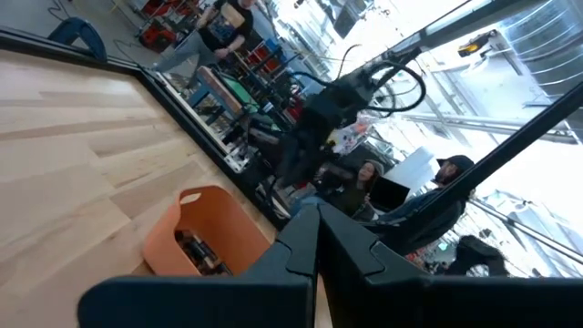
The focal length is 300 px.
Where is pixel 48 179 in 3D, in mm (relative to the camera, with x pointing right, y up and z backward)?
(-250, -14, -297)

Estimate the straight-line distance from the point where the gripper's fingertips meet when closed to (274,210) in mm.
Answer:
660

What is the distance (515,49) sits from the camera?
84.37 inches

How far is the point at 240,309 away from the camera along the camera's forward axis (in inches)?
1.39

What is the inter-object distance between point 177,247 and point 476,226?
4.563 meters

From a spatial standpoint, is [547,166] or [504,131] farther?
[504,131]

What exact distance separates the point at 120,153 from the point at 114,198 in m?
0.100

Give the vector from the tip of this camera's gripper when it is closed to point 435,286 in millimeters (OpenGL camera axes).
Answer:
(8, 4, 73)

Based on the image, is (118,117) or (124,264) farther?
(118,117)

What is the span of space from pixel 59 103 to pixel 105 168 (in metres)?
0.115

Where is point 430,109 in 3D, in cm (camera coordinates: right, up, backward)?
(188.7, 78.4, -404.8)

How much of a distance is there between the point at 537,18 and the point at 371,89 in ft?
7.582

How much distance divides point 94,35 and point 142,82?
0.161 meters

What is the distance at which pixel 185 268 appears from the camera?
0.968 feet

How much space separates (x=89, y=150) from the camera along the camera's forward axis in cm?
37.9

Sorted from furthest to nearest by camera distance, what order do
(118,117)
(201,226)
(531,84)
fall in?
(531,84) > (118,117) > (201,226)

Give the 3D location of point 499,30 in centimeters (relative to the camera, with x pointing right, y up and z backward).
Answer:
(152.0, 100.4, -215.0)

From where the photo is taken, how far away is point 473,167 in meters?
0.716

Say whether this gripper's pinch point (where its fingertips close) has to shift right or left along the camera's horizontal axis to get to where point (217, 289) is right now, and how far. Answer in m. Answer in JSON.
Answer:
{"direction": "left", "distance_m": 0.019}

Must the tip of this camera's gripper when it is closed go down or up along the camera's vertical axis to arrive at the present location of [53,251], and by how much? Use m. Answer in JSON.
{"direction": "down", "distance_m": 0.053}

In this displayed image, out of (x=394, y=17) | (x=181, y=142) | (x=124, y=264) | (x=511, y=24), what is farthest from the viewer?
(x=394, y=17)

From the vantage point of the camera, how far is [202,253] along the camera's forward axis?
388mm

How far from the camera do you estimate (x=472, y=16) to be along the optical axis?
196.8cm

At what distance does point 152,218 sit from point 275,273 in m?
0.381

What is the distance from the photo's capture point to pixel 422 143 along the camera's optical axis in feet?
14.074

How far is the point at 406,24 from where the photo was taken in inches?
131.13

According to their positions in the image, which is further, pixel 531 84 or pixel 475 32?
pixel 531 84
